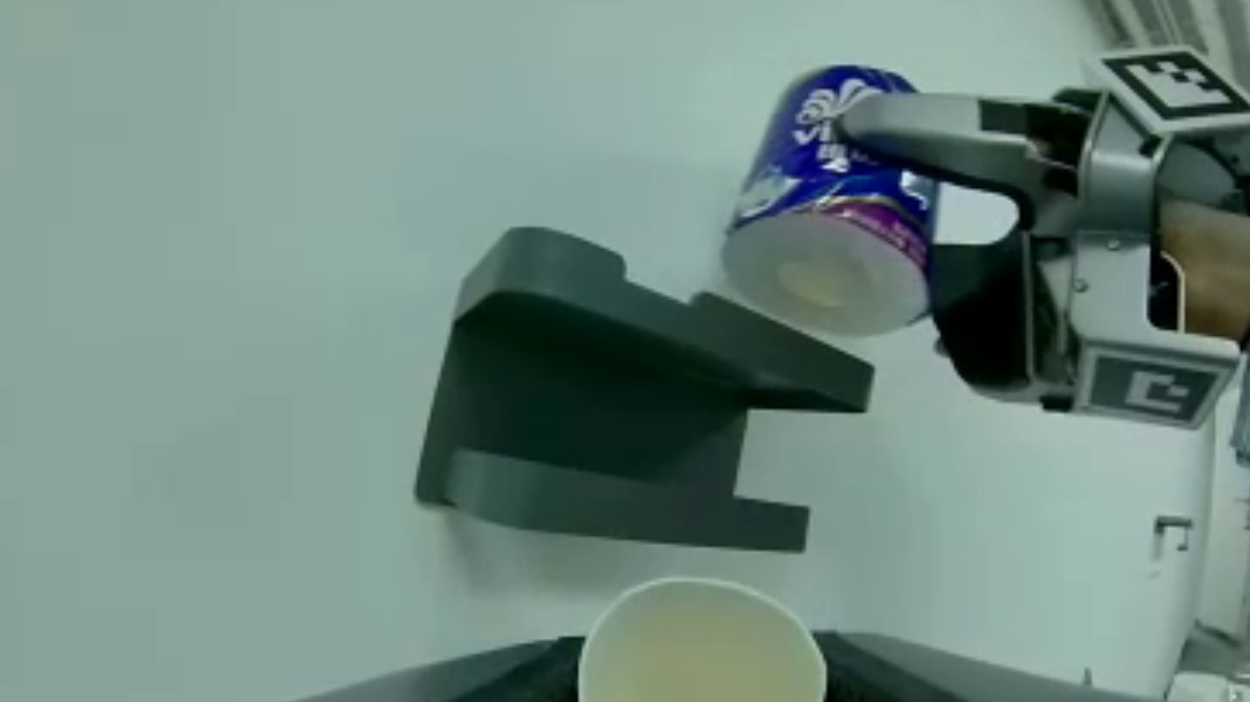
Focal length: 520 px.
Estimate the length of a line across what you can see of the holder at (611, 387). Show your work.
Physical size ~ 8.1 cm
Opposite edges: (607, 537), (678, 299)
Apparent size = sqrt((678 - 607)**2 + (537 - 299)**2) = 248 px
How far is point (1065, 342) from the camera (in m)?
0.176
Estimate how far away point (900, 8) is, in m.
0.441
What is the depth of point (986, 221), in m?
0.487
